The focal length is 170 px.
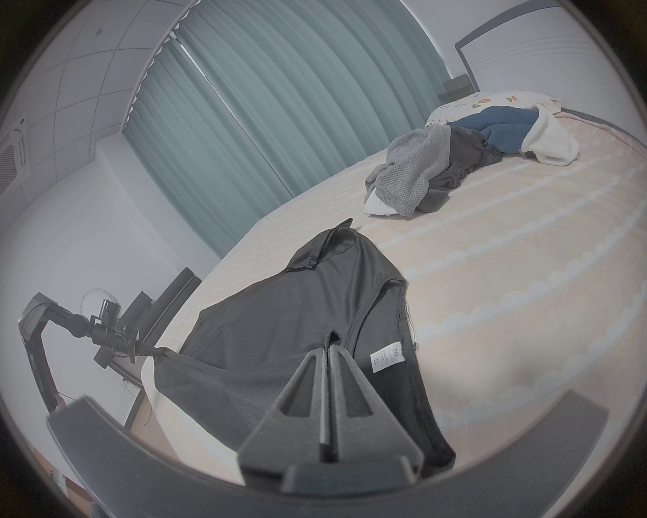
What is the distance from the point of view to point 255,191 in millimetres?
1681

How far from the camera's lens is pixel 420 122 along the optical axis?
41.07 inches

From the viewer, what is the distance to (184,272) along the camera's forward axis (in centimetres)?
190.1

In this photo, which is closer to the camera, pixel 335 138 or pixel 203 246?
pixel 335 138

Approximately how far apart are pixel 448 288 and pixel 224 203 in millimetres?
2224

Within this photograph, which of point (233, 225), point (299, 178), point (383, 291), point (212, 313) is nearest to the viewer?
point (383, 291)

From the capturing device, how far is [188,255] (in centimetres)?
201.6

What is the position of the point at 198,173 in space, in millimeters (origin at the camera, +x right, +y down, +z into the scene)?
(-1405, -967, 1599)

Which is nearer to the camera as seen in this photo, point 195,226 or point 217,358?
point 217,358

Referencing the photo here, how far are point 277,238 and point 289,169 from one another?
43.94 inches

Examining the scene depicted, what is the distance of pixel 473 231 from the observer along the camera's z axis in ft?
0.60

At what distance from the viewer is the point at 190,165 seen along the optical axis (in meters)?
1.53

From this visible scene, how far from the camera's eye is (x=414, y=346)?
136mm

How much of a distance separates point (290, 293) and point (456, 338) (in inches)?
10.03

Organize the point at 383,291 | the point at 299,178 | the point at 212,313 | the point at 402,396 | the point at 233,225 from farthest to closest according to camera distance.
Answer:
the point at 233,225 → the point at 299,178 → the point at 212,313 → the point at 383,291 → the point at 402,396

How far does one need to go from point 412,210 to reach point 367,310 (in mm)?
183

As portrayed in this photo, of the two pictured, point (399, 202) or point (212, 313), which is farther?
point (212, 313)

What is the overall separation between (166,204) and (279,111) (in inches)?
76.90

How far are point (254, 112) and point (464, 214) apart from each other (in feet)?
5.80

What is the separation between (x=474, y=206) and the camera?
21.0cm

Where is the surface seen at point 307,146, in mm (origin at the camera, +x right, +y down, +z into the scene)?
(-133, -959, 1335)

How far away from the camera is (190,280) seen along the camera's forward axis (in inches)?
76.45

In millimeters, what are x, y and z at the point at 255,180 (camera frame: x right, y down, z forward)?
(-678, -795, 1611)
